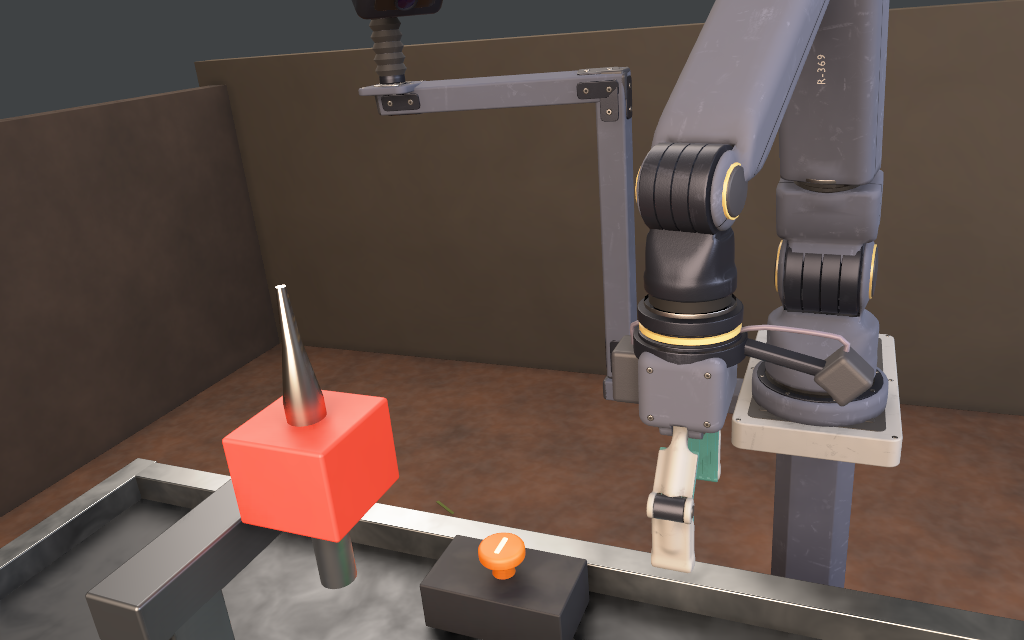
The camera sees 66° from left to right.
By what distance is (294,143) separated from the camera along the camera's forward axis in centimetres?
332.6

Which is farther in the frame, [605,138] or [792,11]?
[605,138]

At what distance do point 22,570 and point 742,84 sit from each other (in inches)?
34.92

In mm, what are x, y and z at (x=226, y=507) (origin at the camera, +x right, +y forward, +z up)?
(-152, 418, -100)

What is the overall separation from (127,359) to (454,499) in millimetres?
1441

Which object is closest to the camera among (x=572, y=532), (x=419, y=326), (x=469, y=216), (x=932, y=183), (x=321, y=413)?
(x=321, y=413)

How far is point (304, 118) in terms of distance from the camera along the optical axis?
3.261m

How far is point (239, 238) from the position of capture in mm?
3484

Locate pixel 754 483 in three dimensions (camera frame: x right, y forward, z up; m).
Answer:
(0.735, 2.389, -0.496)

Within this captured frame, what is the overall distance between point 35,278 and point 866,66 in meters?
2.727

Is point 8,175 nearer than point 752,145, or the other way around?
point 752,145

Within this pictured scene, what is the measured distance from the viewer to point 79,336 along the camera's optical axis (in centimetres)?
278.1

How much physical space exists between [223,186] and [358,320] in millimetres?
810

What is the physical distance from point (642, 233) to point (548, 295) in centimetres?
46.8

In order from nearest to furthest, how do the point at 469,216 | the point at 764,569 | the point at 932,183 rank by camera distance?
the point at 764,569
the point at 932,183
the point at 469,216

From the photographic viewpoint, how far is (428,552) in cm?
84.7

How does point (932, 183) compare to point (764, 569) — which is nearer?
point (764, 569)

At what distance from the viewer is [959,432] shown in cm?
255.8

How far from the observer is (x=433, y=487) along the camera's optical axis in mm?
2514

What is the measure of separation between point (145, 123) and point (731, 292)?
3.025 meters

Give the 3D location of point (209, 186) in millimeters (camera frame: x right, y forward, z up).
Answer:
(-1267, 3299, 559)

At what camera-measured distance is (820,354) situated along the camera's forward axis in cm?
76.2

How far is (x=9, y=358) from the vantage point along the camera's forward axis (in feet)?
8.368
